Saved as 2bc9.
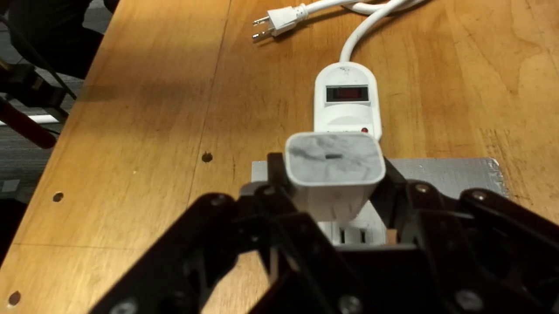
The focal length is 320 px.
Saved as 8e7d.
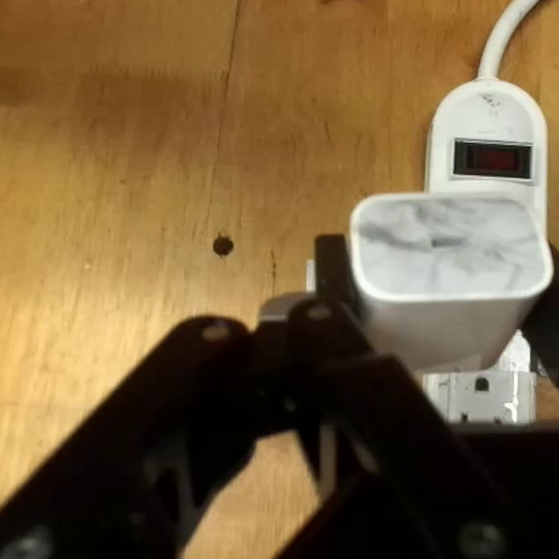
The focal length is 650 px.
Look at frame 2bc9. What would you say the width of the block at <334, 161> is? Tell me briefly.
The block at <334, 161> has a width of 4.2 centimeters.
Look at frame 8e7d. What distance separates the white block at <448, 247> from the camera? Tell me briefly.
The camera sees the white block at <448, 247> at a depth of 14.2 centimeters.
